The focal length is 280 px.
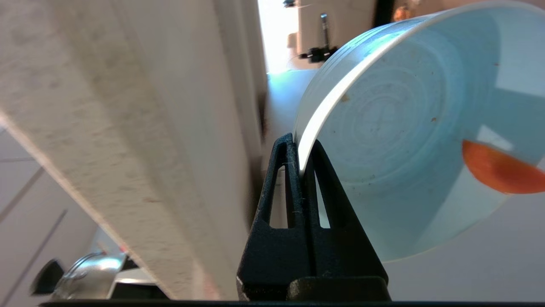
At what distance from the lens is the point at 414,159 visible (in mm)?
184

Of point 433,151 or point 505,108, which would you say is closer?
point 505,108

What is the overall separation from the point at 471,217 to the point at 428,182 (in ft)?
0.099

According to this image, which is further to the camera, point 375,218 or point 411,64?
point 375,218

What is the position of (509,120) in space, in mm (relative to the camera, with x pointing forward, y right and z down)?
(146, 126, -20)

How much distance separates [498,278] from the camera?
325 millimetres

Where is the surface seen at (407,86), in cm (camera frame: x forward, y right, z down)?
(15.3, 7.5, -4.0)

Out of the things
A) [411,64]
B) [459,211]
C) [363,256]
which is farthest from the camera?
[459,211]

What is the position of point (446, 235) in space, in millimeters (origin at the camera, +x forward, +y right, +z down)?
(168, 106, 47)

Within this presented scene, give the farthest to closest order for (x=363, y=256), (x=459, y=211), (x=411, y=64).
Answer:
(x=459, y=211), (x=411, y=64), (x=363, y=256)

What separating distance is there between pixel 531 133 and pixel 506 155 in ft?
0.053

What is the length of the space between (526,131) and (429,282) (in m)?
0.248

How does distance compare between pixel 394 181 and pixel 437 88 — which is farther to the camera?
pixel 394 181

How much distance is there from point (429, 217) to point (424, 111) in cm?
6.6

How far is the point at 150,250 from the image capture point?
0.493ft

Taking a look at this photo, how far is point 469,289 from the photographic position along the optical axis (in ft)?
1.041

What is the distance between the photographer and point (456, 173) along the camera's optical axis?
17.1cm

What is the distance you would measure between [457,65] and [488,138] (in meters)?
0.049

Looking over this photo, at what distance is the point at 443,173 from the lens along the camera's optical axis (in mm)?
176

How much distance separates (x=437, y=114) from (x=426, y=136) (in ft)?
0.052

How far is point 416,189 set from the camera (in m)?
0.183

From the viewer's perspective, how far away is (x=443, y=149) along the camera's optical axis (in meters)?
0.175

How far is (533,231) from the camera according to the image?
0.366m
